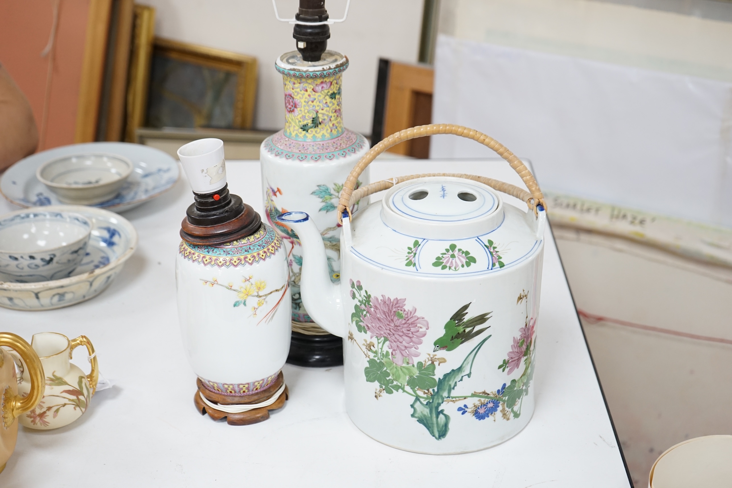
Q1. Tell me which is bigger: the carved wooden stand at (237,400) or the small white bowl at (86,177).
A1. small white bowl

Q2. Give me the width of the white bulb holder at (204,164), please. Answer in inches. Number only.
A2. 1.7

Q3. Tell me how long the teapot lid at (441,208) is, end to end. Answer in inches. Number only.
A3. 3.9

